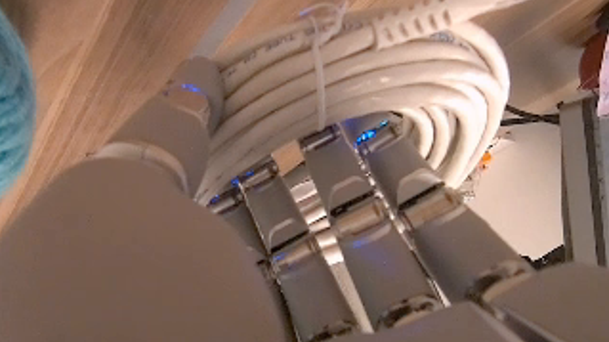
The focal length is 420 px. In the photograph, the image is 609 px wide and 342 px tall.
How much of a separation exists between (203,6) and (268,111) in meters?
0.15

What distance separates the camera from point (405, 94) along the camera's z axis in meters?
0.14

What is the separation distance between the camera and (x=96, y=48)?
23.6 centimetres

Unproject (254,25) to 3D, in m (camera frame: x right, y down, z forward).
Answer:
(-0.035, -0.087, 0.292)

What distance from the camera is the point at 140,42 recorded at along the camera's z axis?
0.25 metres

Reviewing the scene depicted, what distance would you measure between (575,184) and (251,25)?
0.35 metres

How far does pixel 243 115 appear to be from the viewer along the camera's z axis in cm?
12.9

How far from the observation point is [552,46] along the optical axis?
2.274 ft

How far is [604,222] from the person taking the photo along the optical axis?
1.469ft

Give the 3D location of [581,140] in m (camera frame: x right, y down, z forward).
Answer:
(0.250, -0.021, 0.456)

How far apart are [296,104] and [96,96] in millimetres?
198

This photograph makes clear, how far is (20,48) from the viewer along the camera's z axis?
154 mm

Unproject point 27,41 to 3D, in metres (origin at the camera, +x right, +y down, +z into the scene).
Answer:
(-0.145, -0.063, 0.208)

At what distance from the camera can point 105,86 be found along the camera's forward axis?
0.27 metres

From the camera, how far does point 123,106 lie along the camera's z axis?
11.53 inches
